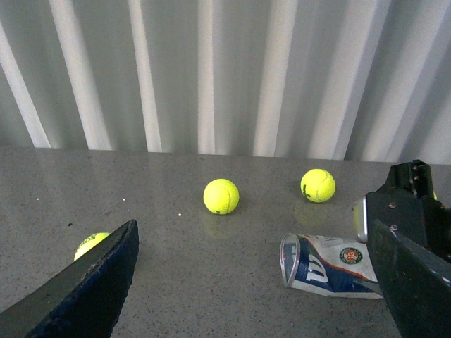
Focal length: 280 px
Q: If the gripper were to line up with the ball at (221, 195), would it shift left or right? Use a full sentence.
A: Compared with the jaws, the ball at (221, 195) is off to the left.
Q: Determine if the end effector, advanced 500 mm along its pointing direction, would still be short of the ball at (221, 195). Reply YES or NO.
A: NO
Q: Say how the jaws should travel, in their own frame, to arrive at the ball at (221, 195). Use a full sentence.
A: In the end effector's own frame, reaching the ball at (221, 195) takes a move of 15 mm left, 221 mm down and 345 mm forward.
